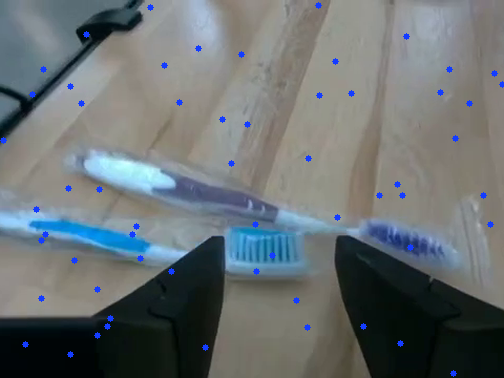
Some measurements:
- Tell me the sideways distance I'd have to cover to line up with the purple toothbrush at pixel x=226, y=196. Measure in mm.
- Around 20 millimetres to the left.
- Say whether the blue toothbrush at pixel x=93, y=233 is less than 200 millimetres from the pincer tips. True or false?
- true
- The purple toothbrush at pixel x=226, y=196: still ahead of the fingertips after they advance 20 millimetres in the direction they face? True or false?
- true
